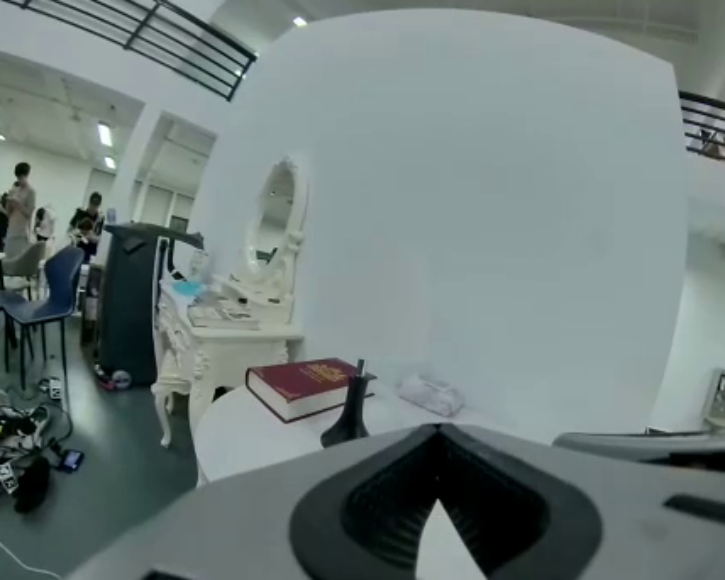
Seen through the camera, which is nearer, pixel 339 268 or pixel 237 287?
pixel 339 268

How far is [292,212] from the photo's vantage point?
128.7 cm

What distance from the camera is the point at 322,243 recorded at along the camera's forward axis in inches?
45.59

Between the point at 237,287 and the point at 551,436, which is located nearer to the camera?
the point at 551,436

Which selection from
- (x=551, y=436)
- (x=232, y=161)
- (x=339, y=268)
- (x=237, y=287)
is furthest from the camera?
(x=232, y=161)

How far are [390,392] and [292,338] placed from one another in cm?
59.2

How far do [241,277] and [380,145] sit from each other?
107.9 centimetres

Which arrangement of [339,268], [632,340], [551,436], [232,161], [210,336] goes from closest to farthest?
[632,340]
[551,436]
[210,336]
[339,268]
[232,161]

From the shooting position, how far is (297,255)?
50.19 inches

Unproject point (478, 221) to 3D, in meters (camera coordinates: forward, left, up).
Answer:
(0.708, -0.344, 0.215)

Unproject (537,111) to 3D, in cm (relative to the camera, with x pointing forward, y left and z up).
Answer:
(60.9, -53.2, 60.5)

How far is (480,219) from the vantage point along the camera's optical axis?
0.704m

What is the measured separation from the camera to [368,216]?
99.8 centimetres

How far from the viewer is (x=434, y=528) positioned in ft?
0.837

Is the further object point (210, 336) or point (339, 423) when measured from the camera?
point (210, 336)

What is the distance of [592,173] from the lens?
0.499 metres

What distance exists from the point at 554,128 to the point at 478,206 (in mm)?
363

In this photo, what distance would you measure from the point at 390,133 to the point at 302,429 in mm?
1086

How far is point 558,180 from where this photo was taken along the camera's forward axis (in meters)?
0.562

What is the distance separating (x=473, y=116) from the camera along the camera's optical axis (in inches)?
29.78

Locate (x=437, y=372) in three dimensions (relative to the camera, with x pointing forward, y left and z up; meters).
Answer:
(0.737, -0.224, -0.255)

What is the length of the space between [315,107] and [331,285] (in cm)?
114.9

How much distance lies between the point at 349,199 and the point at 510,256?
0.712m
